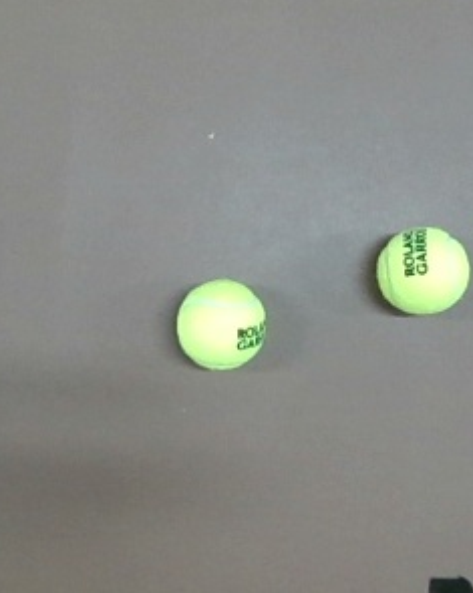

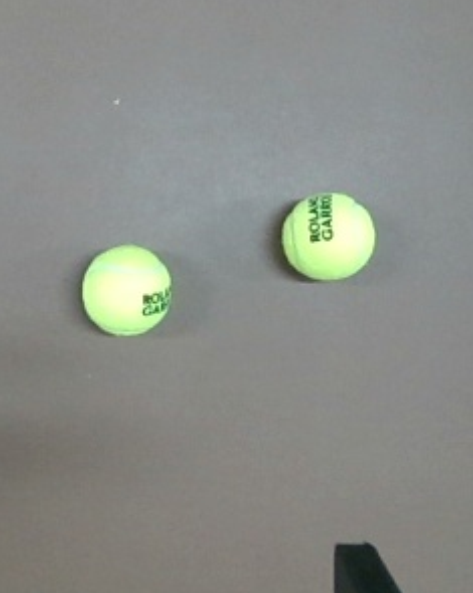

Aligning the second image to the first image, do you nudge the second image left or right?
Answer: Right.
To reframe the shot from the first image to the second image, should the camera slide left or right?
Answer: Right.
